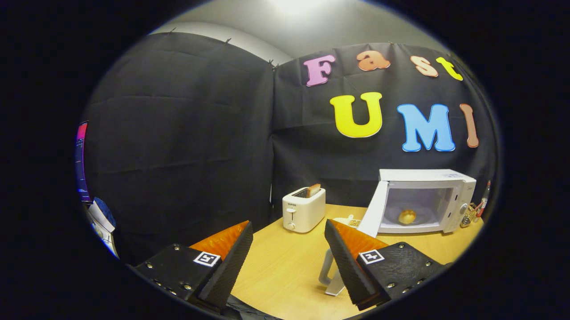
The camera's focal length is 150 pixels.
What depth would a depth sensor at the camera report for the table at (x=285, y=266), in millimetres? No need to be exact.
310 mm
How far into the scene is the surface at (x=238, y=107), counting from the camera, in millimetres? No need to be exact.
747 mm
Tell me the distance from the viewpoint to the surface at (x=204, y=211). (Unit: millimetres) No need to be exact.
606 mm
Does the camera see the surface at (x=262, y=174) at a greater distance than the surface at (x=341, y=180)?
Yes
Measure how far the table at (x=285, y=266) and the surface at (x=329, y=180) are from each other. (Unit: millimetres) No need to be exact.
611 mm
